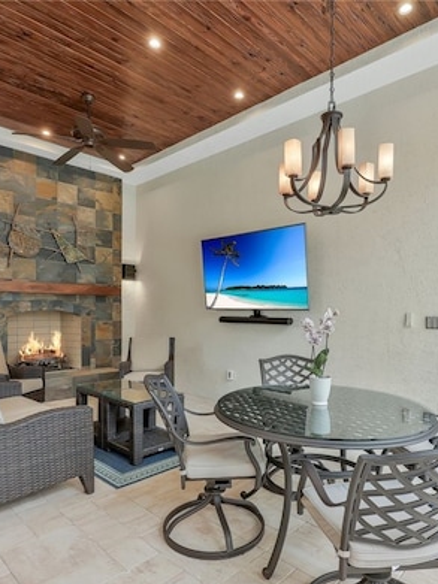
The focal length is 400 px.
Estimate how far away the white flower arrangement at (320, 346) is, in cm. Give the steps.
Edge pixels: (329, 307), (313, 376)
Physical size ≈ 37.6 cm
Apparent size = √((329 − 313)² + (376 − 307)²) = 71 px
Distance from the camera = focal length × physical size / apparent size = 400 × 37.6 / 71 = 211.8 cm
